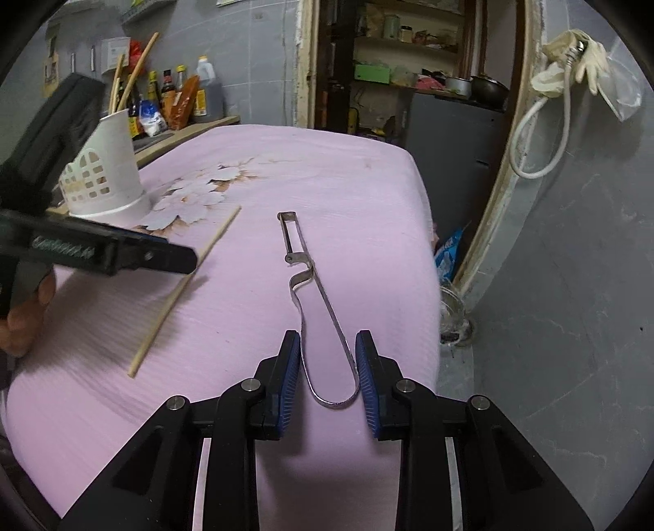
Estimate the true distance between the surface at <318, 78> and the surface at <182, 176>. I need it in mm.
668 mm
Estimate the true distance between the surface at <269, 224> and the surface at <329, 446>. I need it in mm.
178 mm
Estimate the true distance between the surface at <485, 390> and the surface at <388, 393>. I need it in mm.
927 mm
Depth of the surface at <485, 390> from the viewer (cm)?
70.3 cm
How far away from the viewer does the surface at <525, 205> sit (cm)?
64.0 cm
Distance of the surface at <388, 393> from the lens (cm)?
7.7 cm
